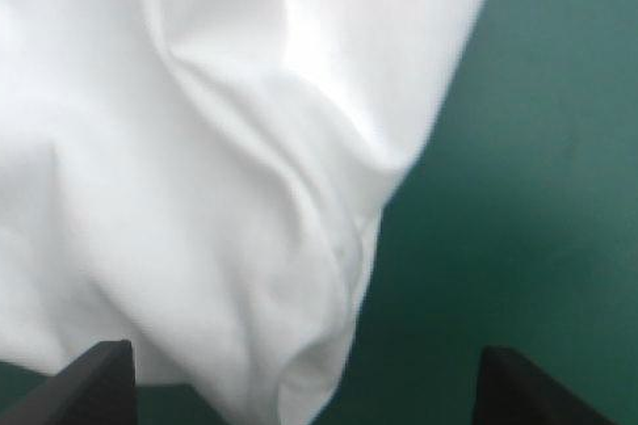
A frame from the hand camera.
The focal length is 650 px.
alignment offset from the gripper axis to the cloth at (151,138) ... left by 3 cm, up by 4 cm
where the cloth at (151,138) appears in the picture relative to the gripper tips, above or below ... above
